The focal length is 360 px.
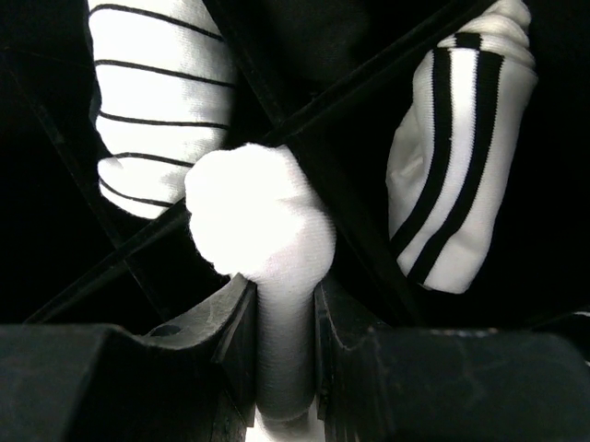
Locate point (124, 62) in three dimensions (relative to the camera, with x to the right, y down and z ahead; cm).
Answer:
(-5.8, -5.1, 11.7)

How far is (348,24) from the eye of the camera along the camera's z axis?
11.6 cm

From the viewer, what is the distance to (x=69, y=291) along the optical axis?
0.142 metres

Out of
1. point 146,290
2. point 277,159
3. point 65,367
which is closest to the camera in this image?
point 65,367

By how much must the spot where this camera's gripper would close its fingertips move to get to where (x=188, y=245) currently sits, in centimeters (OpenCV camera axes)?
(-3.9, -0.8, -0.8)

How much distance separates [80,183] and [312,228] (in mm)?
86

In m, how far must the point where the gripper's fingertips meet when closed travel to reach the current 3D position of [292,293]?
0.036

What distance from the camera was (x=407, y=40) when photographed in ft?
0.301

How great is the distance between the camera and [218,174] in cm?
11.2

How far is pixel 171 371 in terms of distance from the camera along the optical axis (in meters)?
0.049

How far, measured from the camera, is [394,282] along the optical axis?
0.118 meters

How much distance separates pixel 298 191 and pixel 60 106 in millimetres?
94

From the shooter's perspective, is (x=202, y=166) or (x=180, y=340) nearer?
(x=180, y=340)

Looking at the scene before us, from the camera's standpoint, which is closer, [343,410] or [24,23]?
[343,410]

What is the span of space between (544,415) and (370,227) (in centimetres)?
10.1

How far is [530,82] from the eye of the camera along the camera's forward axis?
107mm

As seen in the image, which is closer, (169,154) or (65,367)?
(65,367)

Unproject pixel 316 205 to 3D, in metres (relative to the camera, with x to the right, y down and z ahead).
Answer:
(0.005, -0.004, 0.118)

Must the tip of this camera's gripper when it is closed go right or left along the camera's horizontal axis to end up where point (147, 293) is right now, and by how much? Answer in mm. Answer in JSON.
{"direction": "left", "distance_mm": 52}

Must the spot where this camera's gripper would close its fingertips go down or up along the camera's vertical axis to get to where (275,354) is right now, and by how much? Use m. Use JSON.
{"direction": "down", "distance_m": 0.025}

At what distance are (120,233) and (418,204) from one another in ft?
0.349

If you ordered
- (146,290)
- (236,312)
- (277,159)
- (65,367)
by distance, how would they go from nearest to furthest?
(65,367), (236,312), (277,159), (146,290)

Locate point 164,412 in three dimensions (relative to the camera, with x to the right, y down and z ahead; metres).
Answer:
(-0.020, 0.028, 0.052)

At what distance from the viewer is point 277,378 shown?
116mm

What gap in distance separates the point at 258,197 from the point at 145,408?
74 mm

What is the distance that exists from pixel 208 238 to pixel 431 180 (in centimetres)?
7.5

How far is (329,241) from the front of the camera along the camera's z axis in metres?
0.120
